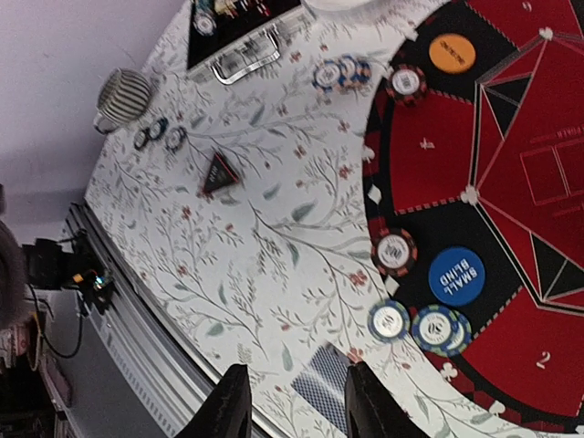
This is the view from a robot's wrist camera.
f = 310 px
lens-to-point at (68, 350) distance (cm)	54.5
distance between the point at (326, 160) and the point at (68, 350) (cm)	70.4
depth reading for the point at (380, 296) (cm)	26.5
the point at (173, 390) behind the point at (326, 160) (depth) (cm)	5.2
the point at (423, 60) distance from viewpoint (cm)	27.4
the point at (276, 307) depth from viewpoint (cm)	31.3
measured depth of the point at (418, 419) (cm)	22.3
